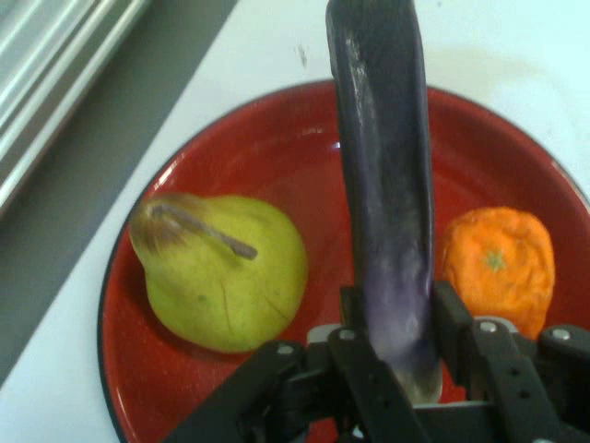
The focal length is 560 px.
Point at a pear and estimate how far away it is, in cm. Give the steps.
Position in the image: (224, 258)
Endpoints: (144, 269), (306, 278)
Span in pixels = sqrt((306 - 144)**2 + (278 - 269)**2) = 162 px
True span ~ 7.1 cm
Depth = focal length * true span / span in pixels = 560 * 7.1 / 162 = 24.5 cm
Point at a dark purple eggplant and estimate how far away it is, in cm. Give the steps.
Position in the image: (373, 34)
Endpoints: (349, 204), (432, 195)
Span in pixels = sqrt((432 - 349)**2 + (204 - 195)**2) = 83 px
True span ~ 2.6 cm
Depth = focal length * true span / span in pixels = 560 * 2.6 / 83 = 17.5 cm
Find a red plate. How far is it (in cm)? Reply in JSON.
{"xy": [271, 151], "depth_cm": 32.1}
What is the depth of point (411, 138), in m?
0.175
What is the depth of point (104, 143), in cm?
43.9
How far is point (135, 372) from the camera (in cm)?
26.7
